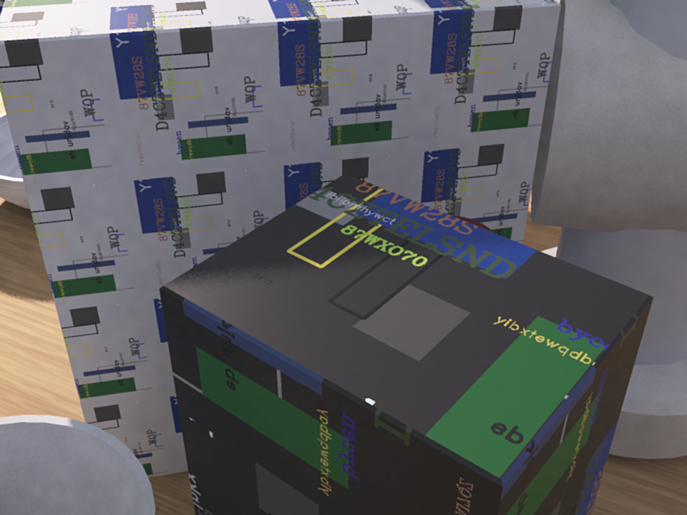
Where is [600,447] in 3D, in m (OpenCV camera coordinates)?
(0.066, 0.049, 0.209)

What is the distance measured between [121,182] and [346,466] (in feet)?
0.454

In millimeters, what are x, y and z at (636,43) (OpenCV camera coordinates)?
(105, -77, 293)

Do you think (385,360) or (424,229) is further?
(424,229)

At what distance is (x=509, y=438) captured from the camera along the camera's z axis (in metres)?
0.154

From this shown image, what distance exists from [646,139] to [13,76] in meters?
0.213

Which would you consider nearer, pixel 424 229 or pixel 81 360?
pixel 424 229

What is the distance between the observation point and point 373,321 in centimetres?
18.2

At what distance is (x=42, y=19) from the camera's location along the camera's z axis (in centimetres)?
25.1

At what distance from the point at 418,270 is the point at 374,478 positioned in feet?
0.171

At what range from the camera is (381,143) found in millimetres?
282

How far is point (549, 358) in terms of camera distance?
0.565 ft

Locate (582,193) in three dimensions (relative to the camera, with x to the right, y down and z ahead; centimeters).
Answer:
(9.1, -2.4, 30.9)

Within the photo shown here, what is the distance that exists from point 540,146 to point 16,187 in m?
0.308

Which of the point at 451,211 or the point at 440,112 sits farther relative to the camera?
the point at 451,211

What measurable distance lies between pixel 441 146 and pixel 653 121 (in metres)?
0.076

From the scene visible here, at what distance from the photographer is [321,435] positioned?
0.579 feet

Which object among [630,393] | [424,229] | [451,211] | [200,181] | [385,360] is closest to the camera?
[385,360]

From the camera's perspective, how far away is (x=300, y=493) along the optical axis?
194 millimetres

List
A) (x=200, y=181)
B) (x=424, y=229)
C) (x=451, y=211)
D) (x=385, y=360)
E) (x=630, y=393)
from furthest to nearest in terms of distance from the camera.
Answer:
1. (x=630, y=393)
2. (x=451, y=211)
3. (x=200, y=181)
4. (x=424, y=229)
5. (x=385, y=360)

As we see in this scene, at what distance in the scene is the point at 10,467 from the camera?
0.255 metres

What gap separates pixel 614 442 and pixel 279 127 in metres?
0.205

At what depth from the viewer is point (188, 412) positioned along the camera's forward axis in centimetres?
21.3
